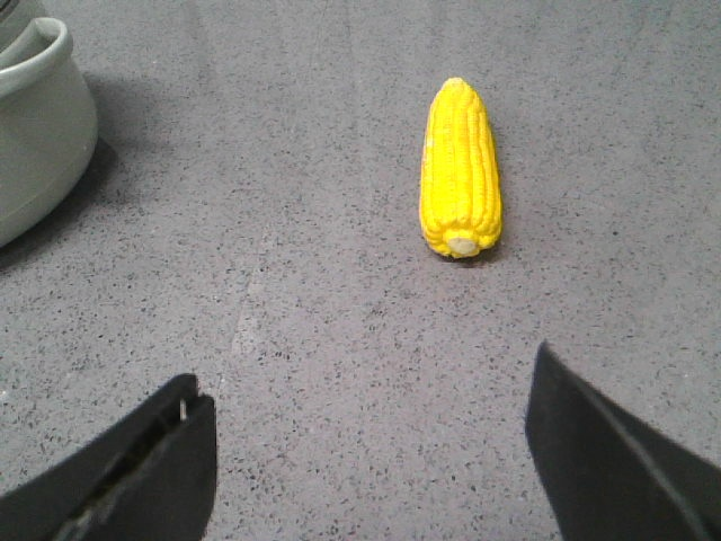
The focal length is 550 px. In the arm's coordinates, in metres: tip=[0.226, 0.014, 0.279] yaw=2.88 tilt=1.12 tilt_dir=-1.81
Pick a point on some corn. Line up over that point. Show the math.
Corn: at (459, 211)
Spot straight below the gripper: below the picture
Gap right in the picture ≈ 0.049 m
Gap up in the picture ≈ 0.191 m
Picture right, in the arm's axes = (cos(yaw), sin(yaw)) = (cos(2.88), sin(2.88)) = (-0.966, 0.259)
Picture up, in the arm's axes = (-sin(yaw), cos(yaw)) = (-0.259, -0.966)
Move = gap right * picture right + gap up * picture up = 0.049 * (-0.966, 0.259) + 0.191 * (-0.259, -0.966) = (-0.097, -0.172) m
Target = tip + move = (0.226, 0.014) + (-0.097, -0.172) = (0.129, -0.158) m
Length of the move = sqrt((-0.097)^2 + (-0.172)^2) = 0.197 m
Lined up before the move (within 0.02 m)? 0.197 >= 0.02, so no
